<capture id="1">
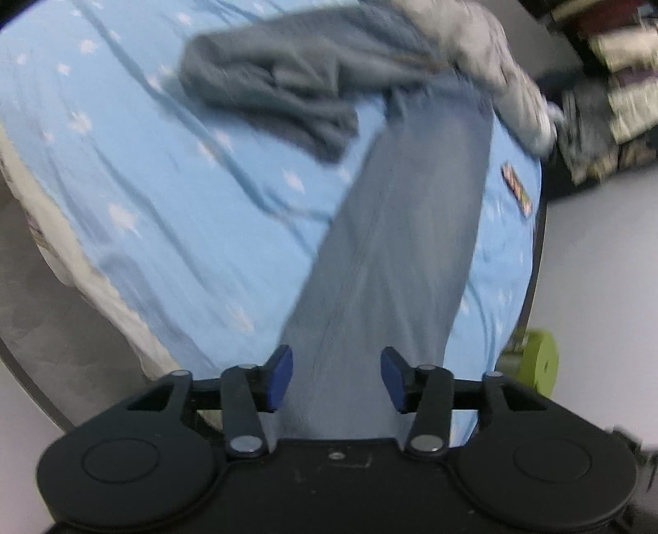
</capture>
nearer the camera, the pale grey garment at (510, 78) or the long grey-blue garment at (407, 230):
the long grey-blue garment
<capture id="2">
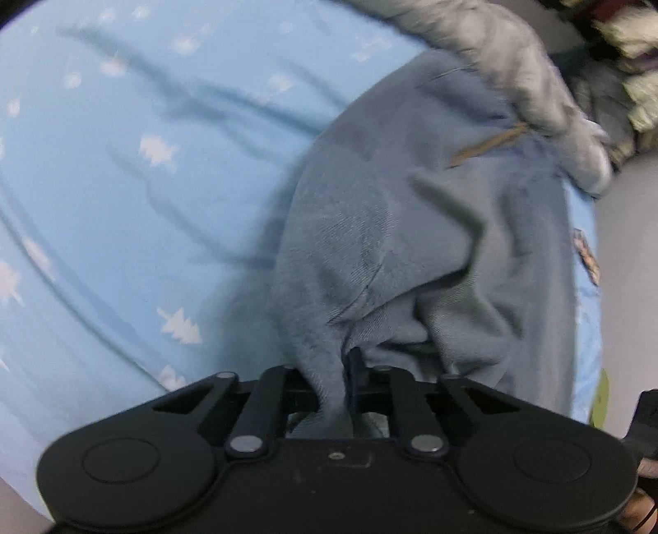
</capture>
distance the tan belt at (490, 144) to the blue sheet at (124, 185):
47.6 cm
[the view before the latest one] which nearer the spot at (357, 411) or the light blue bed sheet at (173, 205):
the light blue bed sheet at (173, 205)
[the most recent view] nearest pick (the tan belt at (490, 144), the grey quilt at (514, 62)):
the tan belt
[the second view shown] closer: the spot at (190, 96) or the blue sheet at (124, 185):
the blue sheet at (124, 185)
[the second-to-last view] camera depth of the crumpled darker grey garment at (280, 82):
31.2 cm
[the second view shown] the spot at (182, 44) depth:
26.0 cm
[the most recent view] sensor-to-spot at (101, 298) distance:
18.0 cm
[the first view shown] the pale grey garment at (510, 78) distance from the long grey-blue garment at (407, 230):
74.2 cm
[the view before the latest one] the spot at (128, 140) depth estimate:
24.9 cm
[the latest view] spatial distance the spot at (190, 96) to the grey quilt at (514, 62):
69.1 cm
